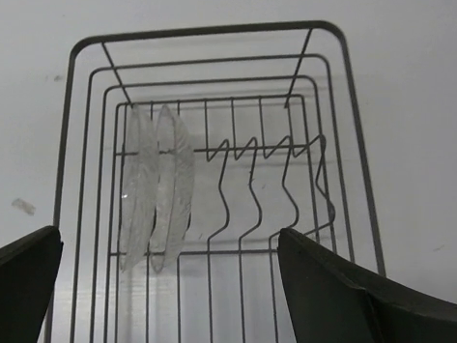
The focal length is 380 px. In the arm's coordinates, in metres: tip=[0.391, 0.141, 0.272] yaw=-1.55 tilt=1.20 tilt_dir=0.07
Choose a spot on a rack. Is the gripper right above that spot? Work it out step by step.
Rack: pixel (189, 342)
Where the gripper would land: (209, 284)
Offset right in the picture ≈ -0.019 m
Offset up in the picture ≈ -0.055 m
Picture right, in the arm's axes = (cos(yaw), sin(yaw)) = (cos(-1.55), sin(-1.55)) = (0.021, -1.000)
Picture up, in the arm's axes = (-sin(yaw), cos(yaw)) = (1.000, 0.021)
Move = offset right × picture right + offset up × picture up = -0.019 × (0.021, -1.000) + (-0.055) × (1.000, 0.021) = (-0.055, 0.018) m
Target = tip + move = (0.391, 0.141) + (-0.055, 0.018) = (0.336, 0.159) m
Length of the move = √((-0.055)² + 0.018²) = 0.058 m
Lined up (within 0.02 m)? 0.058 ≥ 0.02, so no
